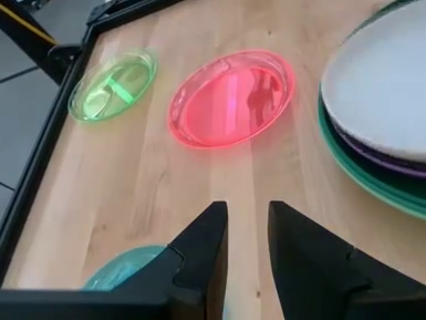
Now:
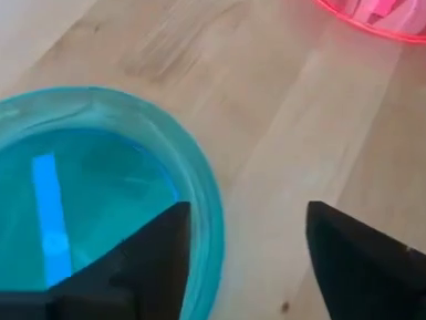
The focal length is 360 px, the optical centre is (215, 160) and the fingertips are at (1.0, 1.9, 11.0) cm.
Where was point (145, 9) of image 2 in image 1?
[122, 201]
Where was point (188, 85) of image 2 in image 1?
[163, 225]
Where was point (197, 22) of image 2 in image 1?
[150, 191]
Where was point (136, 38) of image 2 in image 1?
[126, 218]
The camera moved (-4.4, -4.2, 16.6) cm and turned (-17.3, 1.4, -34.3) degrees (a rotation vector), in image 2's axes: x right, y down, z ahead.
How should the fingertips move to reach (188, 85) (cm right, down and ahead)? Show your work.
Match in image 1: (163, 225)
Lens distortion: small
With the camera's turn undone = (163, 225) rotated by (17.3, -1.4, 34.3) degrees = (158, 78)
Disparity in x = 158 - 188 = -30 px
Pixels from centre = 158 - 215 = -57 px
Depth = (focal length × move right - pixels from centre × move ahead) / disparity = (360 × (-4.4) - (-57) × 16.6) / (-30) = (-1584 - (-946.2)) / (-30) = -637.8 / (-30) = 21.3 cm
Right of the camera = (x - centre x) × depth / focal length = (188 - 215) × 21.3 / 360 = -1.6 cm
Down from the camera = (y - centre y) × depth / focal length = (85 - 160) × 21.3 / 360 = -4.4 cm
Offset = (right, down, depth) - fingertips = (-1.6, -4.4, 21.3) - (1.0, 1.9, 11.0) = (-2.6, -6.3, 10.3) cm
Between the fingers? no
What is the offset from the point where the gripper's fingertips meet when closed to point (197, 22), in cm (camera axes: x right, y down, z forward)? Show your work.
Match in image 1: (150, 191)
Lens distortion: small
With the camera's turn undone = (150, 191) rotated by (17.3, -1.4, 34.3) degrees = (165, 40)
Disparity in x = 165 - 197 = -32 px
Pixels from centre = 165 - 215 = -50 px
Depth = (focal length × move right - pixels from centre × move ahead) / disparity = (360 × (-4.4) - (-50) × 16.6) / (-32) = (-1584 - (-830)) / (-32) = -754 / (-32) = 23.6 cm
Right of the camera = (x - centre x) × depth / focal length = (197 - 215) × 23.6 / 360 = -1.2 cm
Down from the camera = (y - centre y) × depth / focal length = (22 - 160) × 23.6 / 360 = -9.0 cm
Offset = (right, down, depth) - fingertips = (-1.2, -9.0, 23.6) - (1.0, 1.9, 11.0) = (-2.2, -10.9, 12.6) cm
Between the fingers? no
